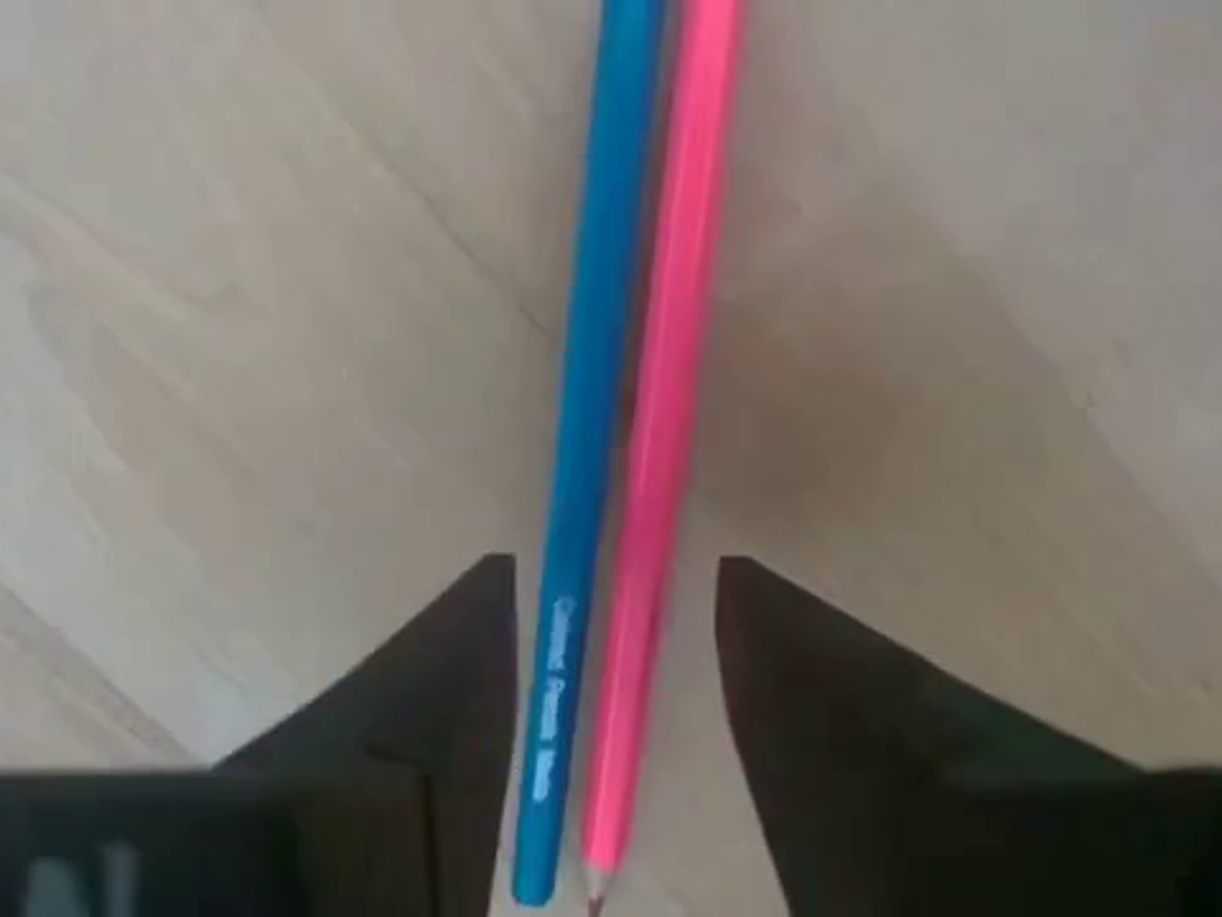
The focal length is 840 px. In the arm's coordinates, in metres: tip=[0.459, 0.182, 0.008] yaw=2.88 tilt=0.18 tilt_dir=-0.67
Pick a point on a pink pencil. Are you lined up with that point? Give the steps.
Pink pencil: pixel (678, 411)
Spot straight below the gripper: (631, 603)
Offset right in the image ≈ 0.005 m
Offset up in the image ≈ 0.025 m
Image right, in the arm's axes = (cos(yaw), sin(yaw)) = (cos(2.88), sin(2.88)) = (-0.966, 0.259)
Image up, in the arm's axes = (-sin(yaw), cos(yaw)) = (-0.259, -0.966)
Move = offset right * image right + offset up * image up = 0.005 * (-0.966, 0.259) + 0.025 * (-0.259, -0.966) = (-0.011, -0.023) m
Target = tip + move = (0.459, 0.182) + (-0.011, -0.023) = (0.448, 0.159) m
Distance to move = sqrt((-0.011)^2 + (-0.023)^2) = 0.025 m
Lined up (within 0.02 m)? 0.025 >= 0.02, so no
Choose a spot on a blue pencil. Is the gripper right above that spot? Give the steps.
Blue pencil: pixel (589, 411)
Spot straight below the gripper: (631, 603)
Offset right in the image ≈ -0.006 m
Offset up in the image ≈ 0.025 m
Image right, in the arm's axes = (cos(yaw), sin(yaw)) = (cos(2.88), sin(2.88)) = (-0.966, 0.259)
Image up, in the arm's axes = (-sin(yaw), cos(yaw)) = (-0.259, -0.966)
Move = offset right * image right + offset up * image up = -0.006 * (-0.966, 0.259) + 0.025 * (-0.259, -0.966) = (-0.001, -0.026) m
Target = tip + move = (0.459, 0.182) + (-0.001, -0.026) = (0.458, 0.156) m
Distance to move = sqrt((-0.001)^2 + (-0.026)^2) = 0.026 m
Lined up (within 0.02 m)? 0.026 >= 0.02, so no
